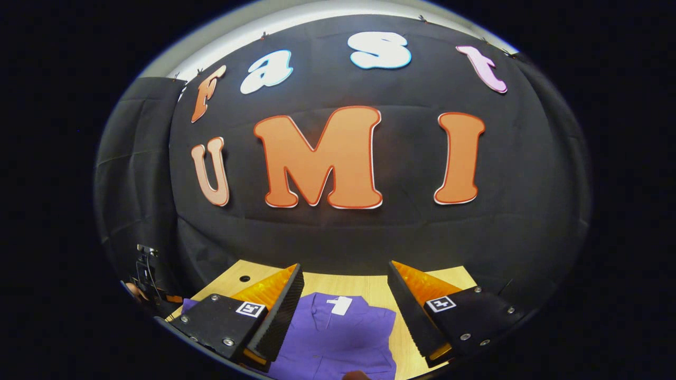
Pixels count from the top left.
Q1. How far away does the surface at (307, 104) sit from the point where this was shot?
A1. 40.3 cm.

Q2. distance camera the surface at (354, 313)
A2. 41.0 cm.

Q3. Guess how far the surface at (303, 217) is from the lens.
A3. 53.0 cm.

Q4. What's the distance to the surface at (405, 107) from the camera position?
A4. 35.9 cm.

